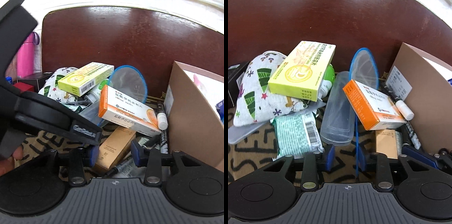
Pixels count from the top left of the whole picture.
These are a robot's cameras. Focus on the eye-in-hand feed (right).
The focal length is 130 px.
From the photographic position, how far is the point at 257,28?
0.169 meters

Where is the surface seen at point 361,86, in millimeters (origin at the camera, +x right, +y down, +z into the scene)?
(28, -33, 164)

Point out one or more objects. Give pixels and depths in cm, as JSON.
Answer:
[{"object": "green wipes pack", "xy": [297, 134], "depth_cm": 14.2}, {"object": "white-capped marker", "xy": [404, 110], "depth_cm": 21.0}, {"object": "yellow-green medicine box", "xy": [303, 71], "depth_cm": 15.7}, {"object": "printed fabric pouch", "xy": [256, 91], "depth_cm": 14.5}, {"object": "tan box", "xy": [386, 143], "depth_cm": 16.0}, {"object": "orange-white medicine box", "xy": [372, 105], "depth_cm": 14.9}]

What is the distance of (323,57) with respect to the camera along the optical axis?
7.15 inches

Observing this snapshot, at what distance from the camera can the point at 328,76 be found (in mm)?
212

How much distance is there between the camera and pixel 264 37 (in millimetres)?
187

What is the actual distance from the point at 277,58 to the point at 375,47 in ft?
0.645

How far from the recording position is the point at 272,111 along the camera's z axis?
152mm

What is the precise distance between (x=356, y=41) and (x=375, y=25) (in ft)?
0.178

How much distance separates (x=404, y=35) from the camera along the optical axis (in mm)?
226

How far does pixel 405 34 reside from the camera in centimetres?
22.5

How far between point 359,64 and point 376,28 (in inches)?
4.46

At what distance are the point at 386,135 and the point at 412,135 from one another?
67 millimetres

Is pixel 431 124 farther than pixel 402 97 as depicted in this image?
No

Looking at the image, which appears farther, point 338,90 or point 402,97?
point 402,97

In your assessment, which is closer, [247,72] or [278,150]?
[278,150]

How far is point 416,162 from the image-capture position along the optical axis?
7.6cm

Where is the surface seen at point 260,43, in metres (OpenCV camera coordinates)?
(-0.159, -0.137, 0.192)
